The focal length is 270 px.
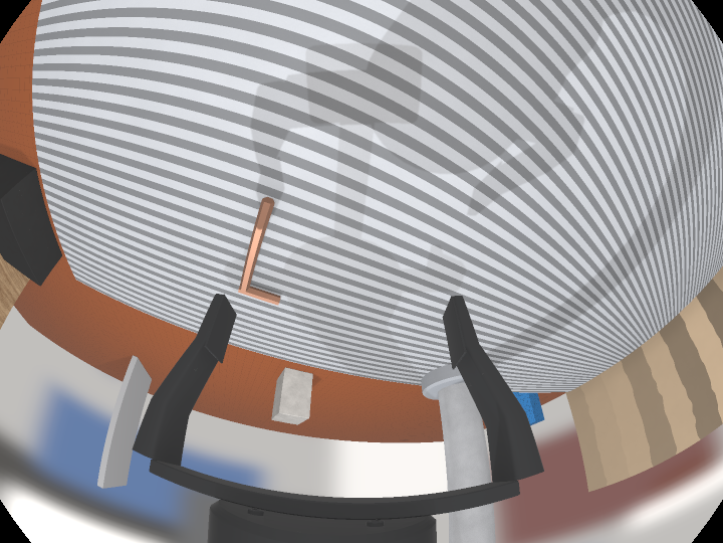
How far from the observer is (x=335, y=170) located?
12.7 cm

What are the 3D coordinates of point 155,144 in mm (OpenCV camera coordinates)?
(-115, -71, 105)

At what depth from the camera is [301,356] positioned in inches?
10.60

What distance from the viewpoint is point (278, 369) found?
1.733 m

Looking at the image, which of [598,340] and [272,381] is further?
[272,381]

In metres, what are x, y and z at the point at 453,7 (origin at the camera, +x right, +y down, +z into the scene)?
(0.038, -0.110, 0.067)

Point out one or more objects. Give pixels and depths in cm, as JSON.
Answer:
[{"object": "hex key", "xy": [253, 252], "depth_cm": 15.6}]

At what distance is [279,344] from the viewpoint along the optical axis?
251 millimetres

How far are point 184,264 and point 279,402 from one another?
165.6cm

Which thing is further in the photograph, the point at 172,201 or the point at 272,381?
the point at 272,381

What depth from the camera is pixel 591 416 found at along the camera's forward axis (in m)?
0.425

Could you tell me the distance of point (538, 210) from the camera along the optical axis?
14.1cm

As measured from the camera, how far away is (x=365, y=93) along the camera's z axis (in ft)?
0.325

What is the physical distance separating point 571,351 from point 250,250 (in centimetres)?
44.3

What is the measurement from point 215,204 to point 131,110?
0.266 ft

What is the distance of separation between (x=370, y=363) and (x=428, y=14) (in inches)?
11.64

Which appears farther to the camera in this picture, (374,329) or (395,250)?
(374,329)

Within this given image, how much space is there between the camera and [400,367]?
291 millimetres
